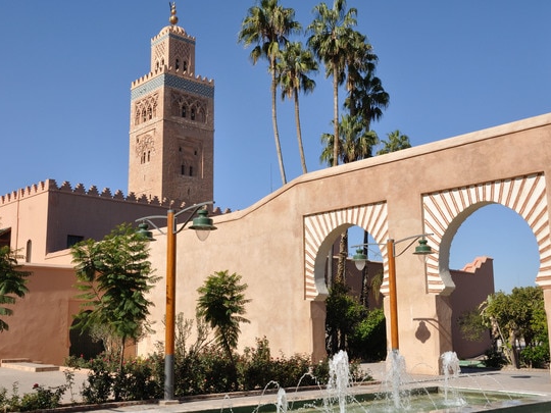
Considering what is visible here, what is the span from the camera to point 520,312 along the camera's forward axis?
725 inches

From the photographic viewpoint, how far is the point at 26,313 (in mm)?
20958

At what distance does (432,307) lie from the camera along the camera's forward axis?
613 inches

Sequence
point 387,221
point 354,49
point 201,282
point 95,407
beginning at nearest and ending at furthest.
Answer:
point 95,407
point 387,221
point 201,282
point 354,49

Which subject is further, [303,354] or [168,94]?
[168,94]

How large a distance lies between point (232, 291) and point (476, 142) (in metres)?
6.38

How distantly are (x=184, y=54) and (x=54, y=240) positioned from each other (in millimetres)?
20858

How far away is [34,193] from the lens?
32.4 meters

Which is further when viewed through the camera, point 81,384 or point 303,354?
point 303,354

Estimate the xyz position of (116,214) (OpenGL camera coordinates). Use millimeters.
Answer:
(-8083, -415, -33918)

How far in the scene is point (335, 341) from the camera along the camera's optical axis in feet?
70.8

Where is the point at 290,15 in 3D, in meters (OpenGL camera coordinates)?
(0.57, 7.45, -26.31)

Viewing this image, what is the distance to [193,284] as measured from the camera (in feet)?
70.8

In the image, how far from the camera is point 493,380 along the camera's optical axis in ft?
47.1

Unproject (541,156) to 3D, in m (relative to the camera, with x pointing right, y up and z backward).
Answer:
(5.44, 1.02, -14.07)

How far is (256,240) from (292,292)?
217 cm

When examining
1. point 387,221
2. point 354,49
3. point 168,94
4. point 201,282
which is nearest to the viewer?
point 387,221

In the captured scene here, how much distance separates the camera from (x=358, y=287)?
26635 mm

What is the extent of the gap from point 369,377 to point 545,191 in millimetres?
5263

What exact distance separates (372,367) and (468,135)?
7.27m

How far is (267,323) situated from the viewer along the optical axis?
62.2 ft

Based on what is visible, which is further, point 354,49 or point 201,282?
point 354,49

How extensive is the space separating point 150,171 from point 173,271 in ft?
112
